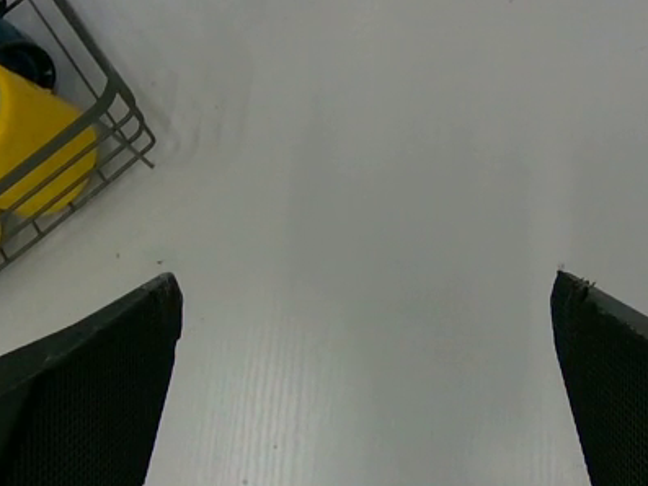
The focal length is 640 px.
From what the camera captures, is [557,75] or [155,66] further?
[155,66]

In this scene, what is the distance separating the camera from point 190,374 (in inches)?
17.40

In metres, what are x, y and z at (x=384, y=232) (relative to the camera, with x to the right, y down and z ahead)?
(0.041, -0.008, 0.431)

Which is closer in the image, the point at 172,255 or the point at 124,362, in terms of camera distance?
the point at 124,362

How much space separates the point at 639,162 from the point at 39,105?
393 millimetres

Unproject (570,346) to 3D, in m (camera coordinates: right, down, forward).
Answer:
(0.052, 0.022, 0.133)

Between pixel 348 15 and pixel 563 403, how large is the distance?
0.312 metres

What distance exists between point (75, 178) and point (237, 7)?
18.1 cm

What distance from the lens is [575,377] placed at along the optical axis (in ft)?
0.426

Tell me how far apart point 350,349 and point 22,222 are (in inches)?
10.03

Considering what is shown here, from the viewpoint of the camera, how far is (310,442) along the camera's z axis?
413 mm

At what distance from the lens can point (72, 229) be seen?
489 mm

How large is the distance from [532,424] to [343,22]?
312 millimetres

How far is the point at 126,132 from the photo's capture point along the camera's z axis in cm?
49.7

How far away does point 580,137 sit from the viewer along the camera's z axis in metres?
0.412

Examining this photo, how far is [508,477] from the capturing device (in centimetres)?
38.0

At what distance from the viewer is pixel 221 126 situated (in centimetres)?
47.9

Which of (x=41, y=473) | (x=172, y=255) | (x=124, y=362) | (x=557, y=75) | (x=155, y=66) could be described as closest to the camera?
(x=41, y=473)

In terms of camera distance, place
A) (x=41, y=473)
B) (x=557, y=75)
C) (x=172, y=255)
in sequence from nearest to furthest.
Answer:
(x=41, y=473) < (x=557, y=75) < (x=172, y=255)

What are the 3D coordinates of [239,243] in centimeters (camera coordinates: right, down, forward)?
(-5.9, 0.0, 45.5)

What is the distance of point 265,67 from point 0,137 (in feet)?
0.615

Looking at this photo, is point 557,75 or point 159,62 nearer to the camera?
point 557,75

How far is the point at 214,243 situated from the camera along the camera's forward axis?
45.9 centimetres
